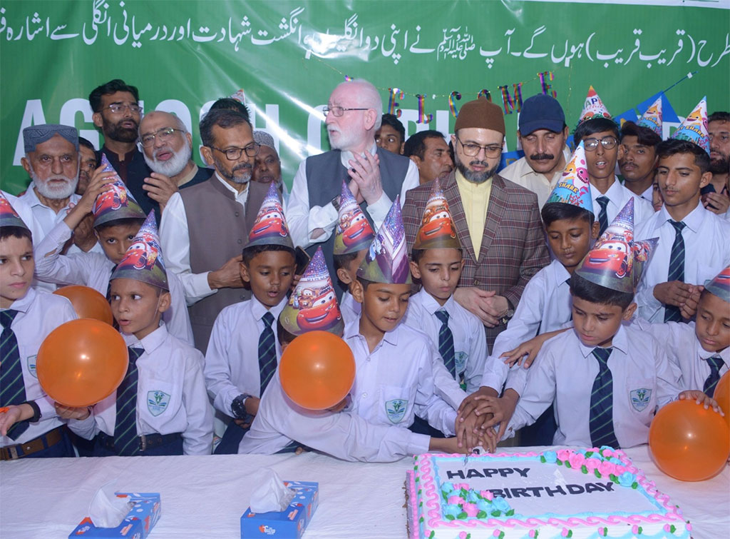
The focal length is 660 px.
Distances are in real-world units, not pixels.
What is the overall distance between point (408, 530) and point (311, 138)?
3197mm

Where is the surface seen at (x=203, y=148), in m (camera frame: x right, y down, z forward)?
(-0.78, -0.58, 3.17)

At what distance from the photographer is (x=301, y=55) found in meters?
4.32

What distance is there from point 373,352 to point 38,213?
2.04 meters

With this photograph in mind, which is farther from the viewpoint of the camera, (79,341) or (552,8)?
(552,8)

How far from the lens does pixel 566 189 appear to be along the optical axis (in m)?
2.71

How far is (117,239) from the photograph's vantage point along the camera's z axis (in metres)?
2.91

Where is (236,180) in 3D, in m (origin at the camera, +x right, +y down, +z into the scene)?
(-0.62, -0.42, 3.14)

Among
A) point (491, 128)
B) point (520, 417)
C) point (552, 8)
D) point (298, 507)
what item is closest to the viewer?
point (298, 507)

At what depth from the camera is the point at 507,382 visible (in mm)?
2510

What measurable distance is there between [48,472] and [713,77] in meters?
4.52

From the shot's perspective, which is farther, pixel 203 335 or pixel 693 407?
pixel 203 335

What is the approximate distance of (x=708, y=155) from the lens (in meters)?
3.10

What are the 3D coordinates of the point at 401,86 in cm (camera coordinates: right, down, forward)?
(24, -122, 439)

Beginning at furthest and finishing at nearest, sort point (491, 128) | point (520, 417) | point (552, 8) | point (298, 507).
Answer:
point (552, 8), point (491, 128), point (520, 417), point (298, 507)

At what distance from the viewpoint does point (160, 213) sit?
3.61 m

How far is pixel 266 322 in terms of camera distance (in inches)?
109

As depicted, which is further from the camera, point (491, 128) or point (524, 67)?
point (524, 67)

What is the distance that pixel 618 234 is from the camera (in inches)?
87.6

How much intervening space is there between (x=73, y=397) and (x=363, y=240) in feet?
4.06

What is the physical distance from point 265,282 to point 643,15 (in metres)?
3.29

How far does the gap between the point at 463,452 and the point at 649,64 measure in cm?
340

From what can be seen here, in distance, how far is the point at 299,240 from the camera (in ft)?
10.1
